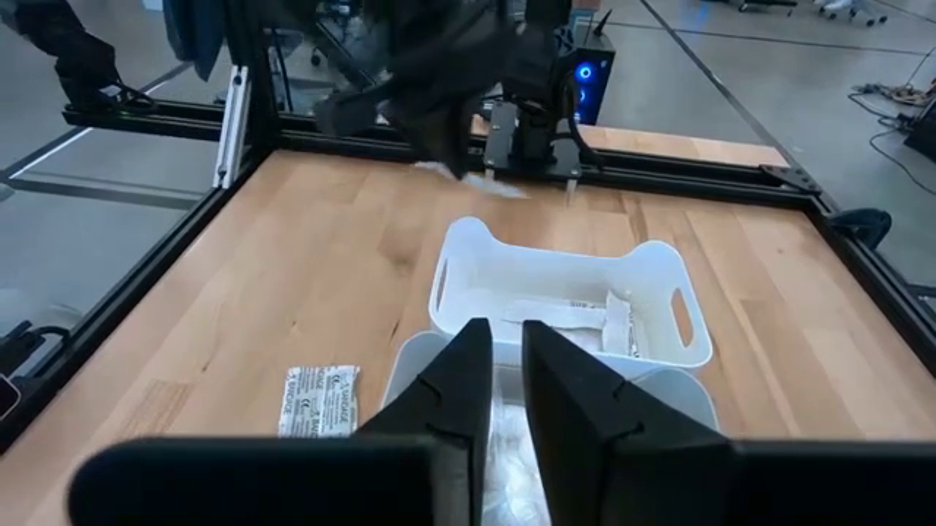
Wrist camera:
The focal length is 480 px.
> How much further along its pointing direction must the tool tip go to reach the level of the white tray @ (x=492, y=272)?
0.319m
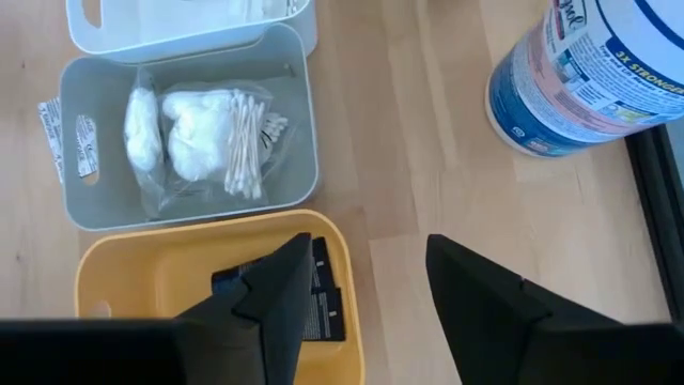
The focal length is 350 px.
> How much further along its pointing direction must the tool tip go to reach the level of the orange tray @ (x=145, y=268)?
0.174m
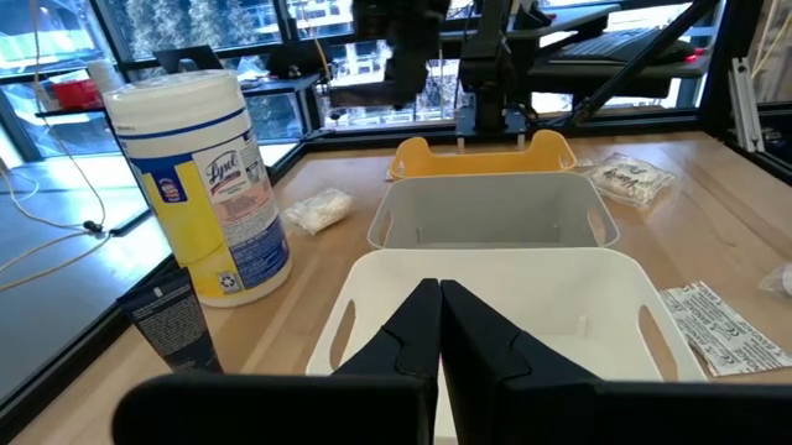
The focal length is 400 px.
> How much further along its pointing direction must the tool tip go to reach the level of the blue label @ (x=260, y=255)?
0.264m
